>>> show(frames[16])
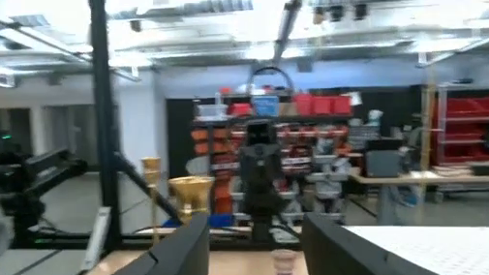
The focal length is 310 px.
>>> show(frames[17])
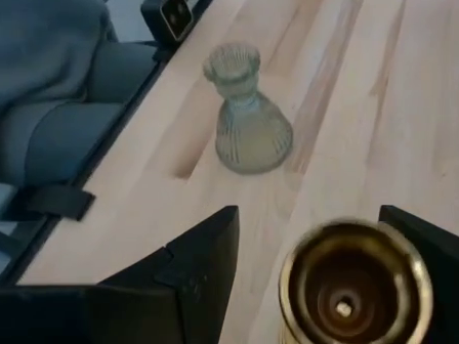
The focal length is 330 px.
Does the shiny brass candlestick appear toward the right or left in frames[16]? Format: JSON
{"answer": "left"}
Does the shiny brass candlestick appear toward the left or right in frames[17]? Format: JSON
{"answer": "right"}
